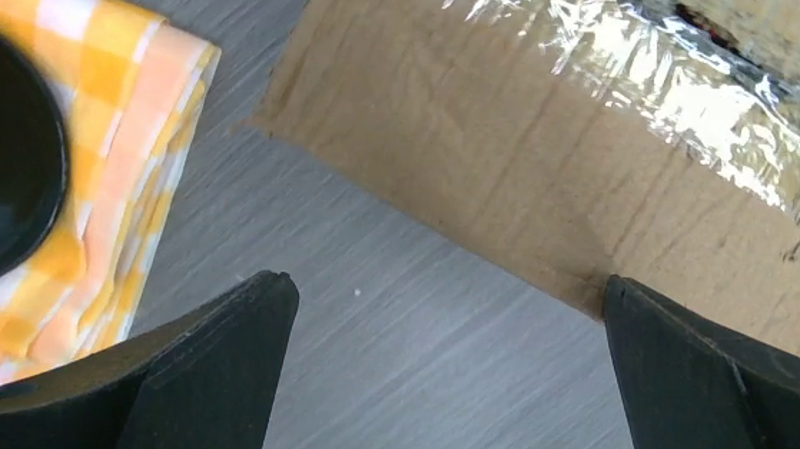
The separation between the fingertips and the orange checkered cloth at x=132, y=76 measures 23.7 centimeters.
